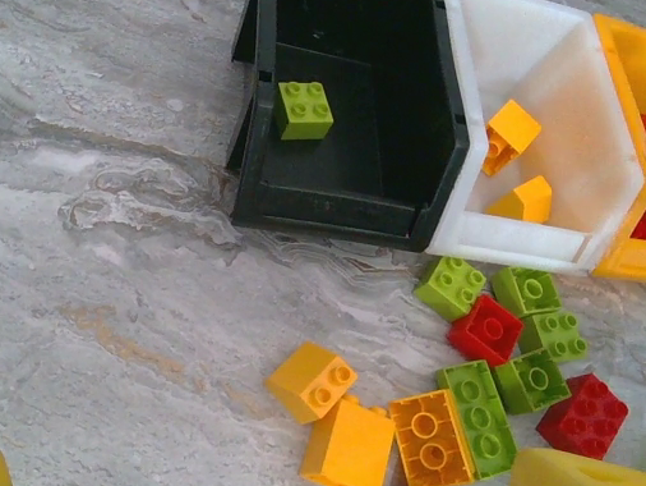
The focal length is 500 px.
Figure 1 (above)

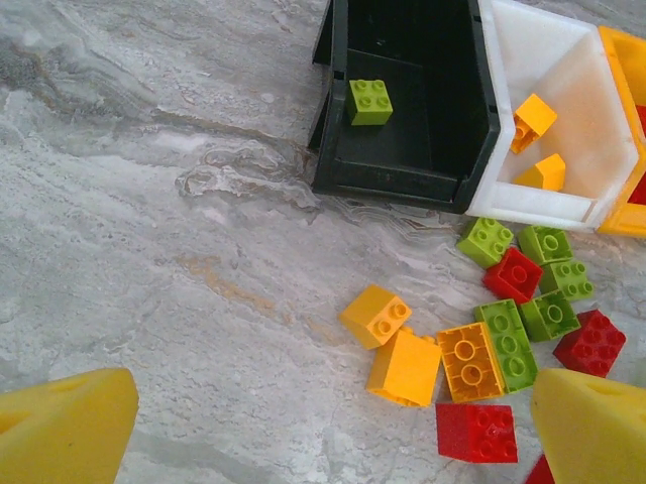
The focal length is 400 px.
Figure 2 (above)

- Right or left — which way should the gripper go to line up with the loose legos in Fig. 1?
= right
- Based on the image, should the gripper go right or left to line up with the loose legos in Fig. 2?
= right
